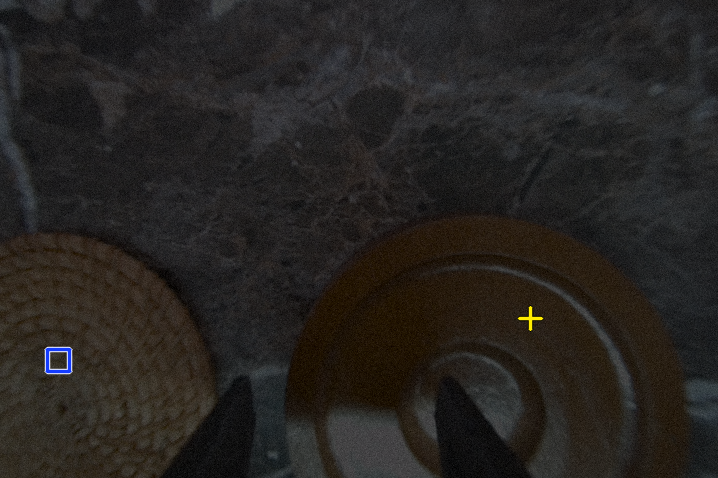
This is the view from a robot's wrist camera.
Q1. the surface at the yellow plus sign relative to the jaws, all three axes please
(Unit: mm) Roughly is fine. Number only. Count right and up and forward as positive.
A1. [53, 17, 10]

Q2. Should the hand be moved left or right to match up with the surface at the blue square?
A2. left

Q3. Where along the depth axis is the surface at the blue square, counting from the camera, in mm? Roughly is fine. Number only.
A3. 115

